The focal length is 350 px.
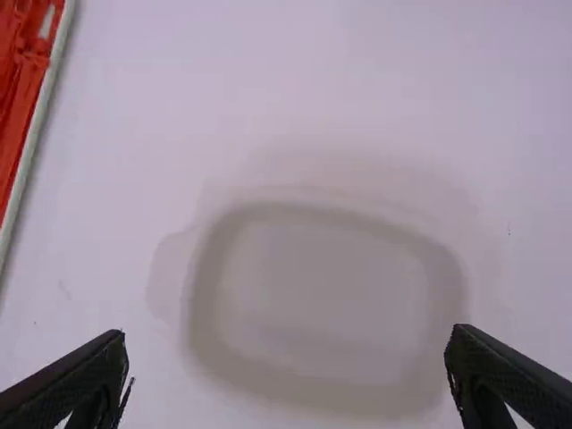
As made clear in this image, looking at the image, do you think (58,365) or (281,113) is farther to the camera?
(281,113)

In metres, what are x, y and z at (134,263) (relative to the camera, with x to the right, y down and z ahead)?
(-0.119, 0.035, 0.273)

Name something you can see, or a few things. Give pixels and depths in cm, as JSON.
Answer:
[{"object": "dish", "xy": [313, 294], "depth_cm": 27.0}]

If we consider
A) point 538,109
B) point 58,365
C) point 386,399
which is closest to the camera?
point 58,365

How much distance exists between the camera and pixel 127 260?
10.76 inches

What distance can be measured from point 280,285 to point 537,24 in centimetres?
30.1

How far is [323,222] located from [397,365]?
0.398 ft

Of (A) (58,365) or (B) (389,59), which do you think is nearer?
(A) (58,365)

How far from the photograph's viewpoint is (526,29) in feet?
0.941

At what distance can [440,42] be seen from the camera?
0.938ft

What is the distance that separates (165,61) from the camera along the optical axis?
0.284m

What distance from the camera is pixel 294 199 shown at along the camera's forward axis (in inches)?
10.88

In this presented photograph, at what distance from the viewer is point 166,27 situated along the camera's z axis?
0.286 m

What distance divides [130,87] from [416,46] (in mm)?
236

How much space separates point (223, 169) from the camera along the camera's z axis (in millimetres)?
278

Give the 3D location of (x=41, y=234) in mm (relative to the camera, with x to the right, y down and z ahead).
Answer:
(-194, 13, 274)

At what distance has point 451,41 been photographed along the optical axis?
286mm

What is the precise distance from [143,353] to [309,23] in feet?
0.968
